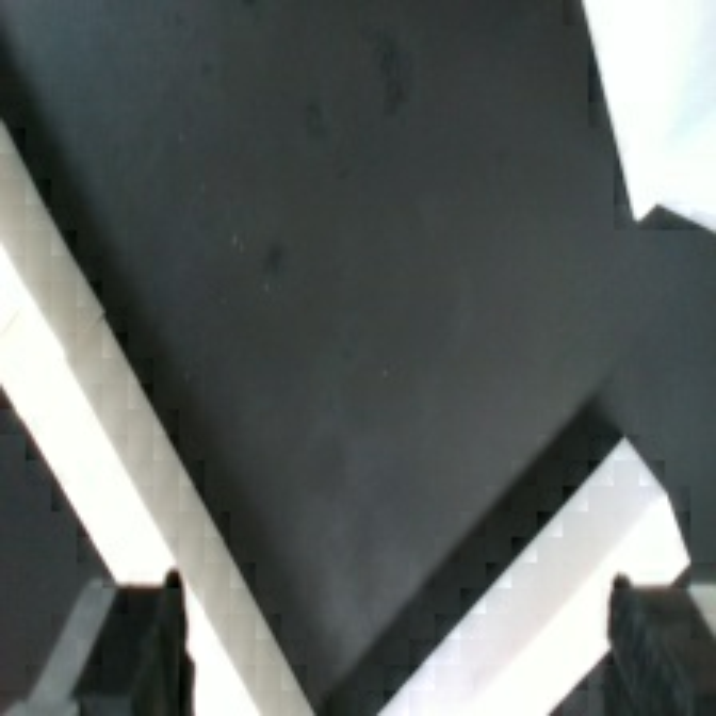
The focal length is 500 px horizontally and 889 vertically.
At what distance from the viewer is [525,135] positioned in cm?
19.2

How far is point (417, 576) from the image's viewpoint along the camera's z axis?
0.729 ft

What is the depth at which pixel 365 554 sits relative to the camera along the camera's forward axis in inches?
8.65

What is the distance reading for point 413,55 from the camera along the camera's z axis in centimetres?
18.6

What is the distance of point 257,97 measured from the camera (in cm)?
18.7

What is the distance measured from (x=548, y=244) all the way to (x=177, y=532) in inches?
6.14

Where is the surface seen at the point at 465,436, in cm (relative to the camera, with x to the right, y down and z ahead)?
(4.3, 2.0, 21.2)

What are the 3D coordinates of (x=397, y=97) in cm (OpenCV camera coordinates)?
(1.3, -5.4, 18.8)

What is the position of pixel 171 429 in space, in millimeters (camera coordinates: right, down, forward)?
(-79, 18, 207)

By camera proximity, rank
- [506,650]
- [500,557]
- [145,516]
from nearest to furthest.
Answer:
[145,516], [506,650], [500,557]

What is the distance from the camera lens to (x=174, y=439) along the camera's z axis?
0.208 metres

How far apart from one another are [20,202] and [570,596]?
21.6 centimetres

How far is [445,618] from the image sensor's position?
0.226 metres

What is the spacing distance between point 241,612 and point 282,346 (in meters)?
0.064

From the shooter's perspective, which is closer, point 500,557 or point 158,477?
point 158,477

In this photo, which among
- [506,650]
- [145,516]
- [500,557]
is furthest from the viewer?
[500,557]

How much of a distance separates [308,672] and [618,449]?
145mm

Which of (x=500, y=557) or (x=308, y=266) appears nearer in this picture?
(x=308, y=266)

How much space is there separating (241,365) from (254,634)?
0.064 metres

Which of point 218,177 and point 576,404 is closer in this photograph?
point 218,177

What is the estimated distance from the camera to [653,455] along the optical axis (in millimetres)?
217

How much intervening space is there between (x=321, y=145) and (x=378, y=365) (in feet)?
0.178

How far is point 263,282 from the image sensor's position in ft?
0.651
